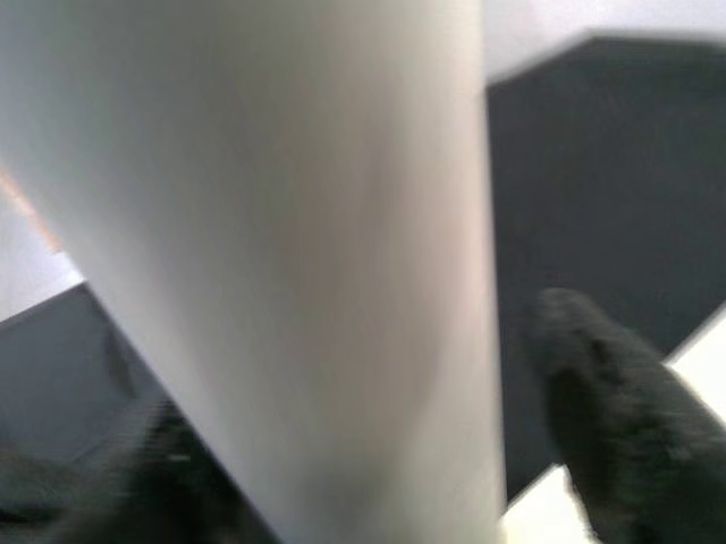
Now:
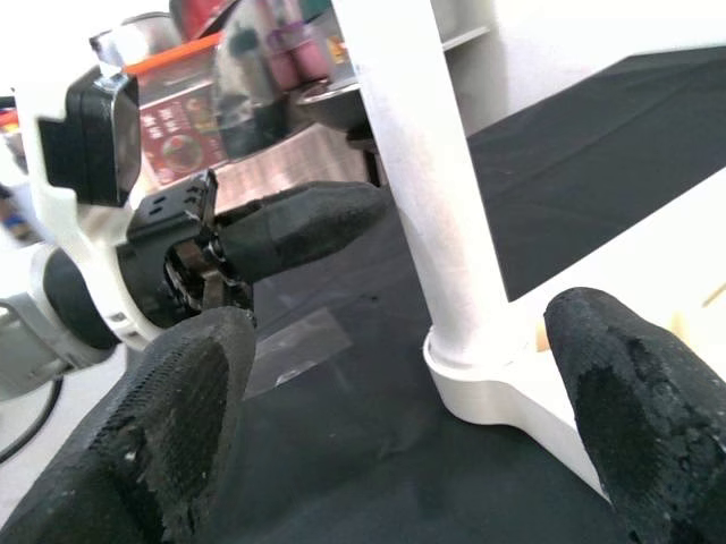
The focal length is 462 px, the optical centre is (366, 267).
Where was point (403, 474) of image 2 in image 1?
out of view
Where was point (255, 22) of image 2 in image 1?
out of view
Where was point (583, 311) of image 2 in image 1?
on the gripper
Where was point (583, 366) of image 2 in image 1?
on the gripper
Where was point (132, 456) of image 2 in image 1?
on the gripper
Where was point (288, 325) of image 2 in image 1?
hidden
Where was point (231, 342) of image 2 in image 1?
on the gripper
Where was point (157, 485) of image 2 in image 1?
on the gripper
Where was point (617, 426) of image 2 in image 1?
on the gripper
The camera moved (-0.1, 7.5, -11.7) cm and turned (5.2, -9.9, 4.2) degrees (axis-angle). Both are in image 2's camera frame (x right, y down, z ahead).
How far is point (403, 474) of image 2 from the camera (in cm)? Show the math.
Match in image 1: out of view, so can't triangulate
Estimated depth ≈ 22.5 cm
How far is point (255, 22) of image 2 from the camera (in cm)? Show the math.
Match in image 1: out of view, so can't triangulate
Estimated depth ≈ 92.1 cm
